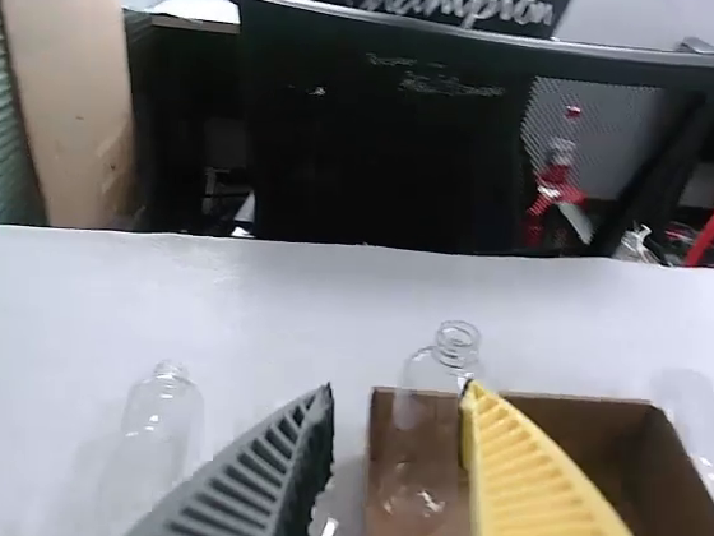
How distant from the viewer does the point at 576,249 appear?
686mm

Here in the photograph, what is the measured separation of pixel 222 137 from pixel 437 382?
5.635 feet

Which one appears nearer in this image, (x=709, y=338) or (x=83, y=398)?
(x=83, y=398)

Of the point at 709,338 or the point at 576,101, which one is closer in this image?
the point at 709,338

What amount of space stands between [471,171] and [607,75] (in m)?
0.153

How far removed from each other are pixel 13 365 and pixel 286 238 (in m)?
0.368

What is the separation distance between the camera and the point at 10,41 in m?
0.857

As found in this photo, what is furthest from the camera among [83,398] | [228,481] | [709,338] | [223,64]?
[223,64]

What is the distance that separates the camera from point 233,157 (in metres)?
1.869

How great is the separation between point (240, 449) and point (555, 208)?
1.962 feet

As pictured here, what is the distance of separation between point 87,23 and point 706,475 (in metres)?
1.172

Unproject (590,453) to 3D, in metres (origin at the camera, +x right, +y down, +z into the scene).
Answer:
(0.129, 0.103, 0.314)

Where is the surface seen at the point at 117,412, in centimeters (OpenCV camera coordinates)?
(-13.6, 8.2, 33.3)

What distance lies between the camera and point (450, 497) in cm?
29.6

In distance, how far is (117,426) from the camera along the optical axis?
32.4 centimetres

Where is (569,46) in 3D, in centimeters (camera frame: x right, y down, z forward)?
(17.9, -18.7, 48.6)

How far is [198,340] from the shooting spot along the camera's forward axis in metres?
0.391

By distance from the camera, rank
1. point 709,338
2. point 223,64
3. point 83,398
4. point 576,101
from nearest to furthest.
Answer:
point 83,398, point 709,338, point 576,101, point 223,64

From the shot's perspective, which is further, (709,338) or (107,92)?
(107,92)

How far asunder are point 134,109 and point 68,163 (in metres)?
0.370

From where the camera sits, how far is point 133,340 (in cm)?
38.6

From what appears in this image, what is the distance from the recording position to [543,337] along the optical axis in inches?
16.86

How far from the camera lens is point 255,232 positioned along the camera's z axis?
2.336 ft
